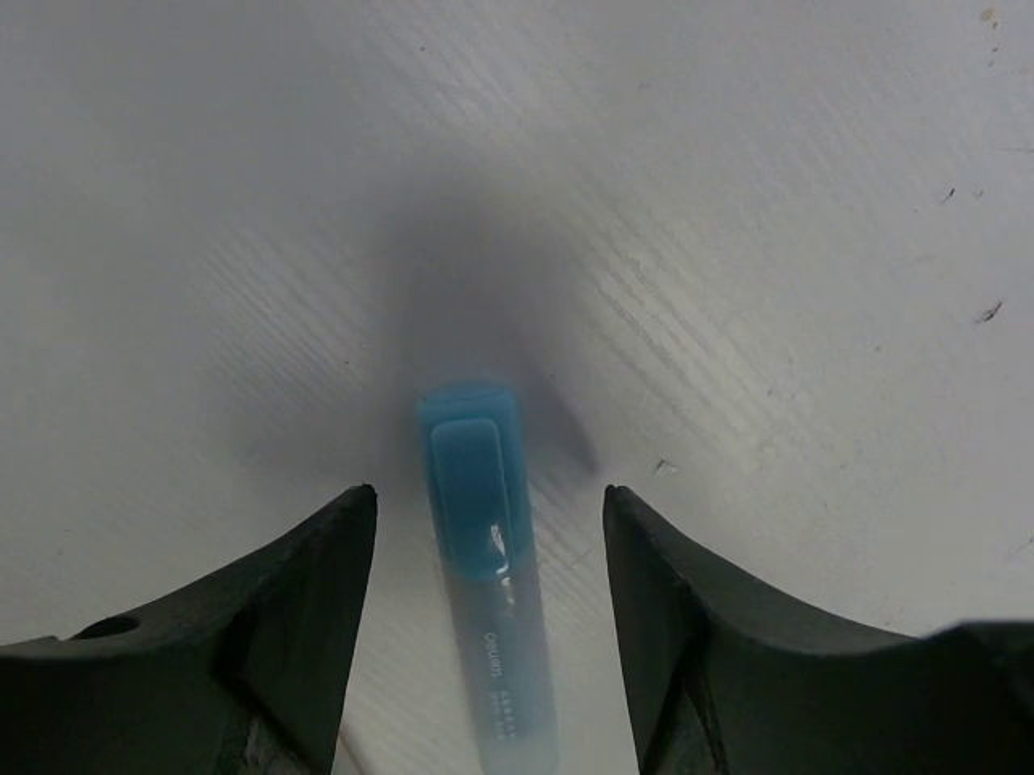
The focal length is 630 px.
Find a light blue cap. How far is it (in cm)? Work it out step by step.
Pixel: (469, 418)
Endpoints: (464, 383), (489, 576)
Apparent span = √((489 - 464)² + (576 - 383)²) = 195 px
Physical span ≈ 4.5 cm
Depth = focal length · physical span / apparent span = 630 · 4.5 / 195 = 14.5 cm
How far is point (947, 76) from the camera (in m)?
0.14
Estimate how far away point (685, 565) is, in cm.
9.6
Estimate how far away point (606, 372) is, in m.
0.15
